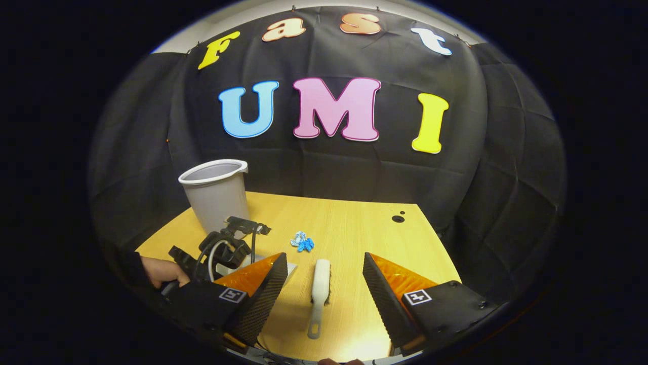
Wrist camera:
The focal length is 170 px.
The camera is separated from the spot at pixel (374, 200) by 72 cm.
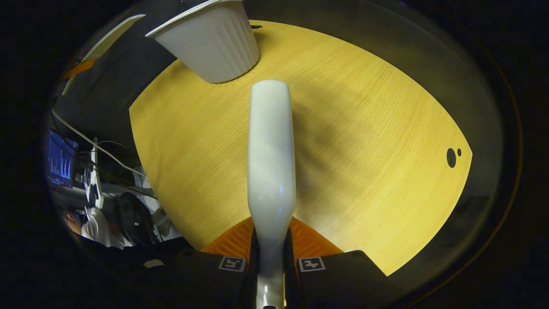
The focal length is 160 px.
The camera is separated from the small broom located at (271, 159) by 11 cm.
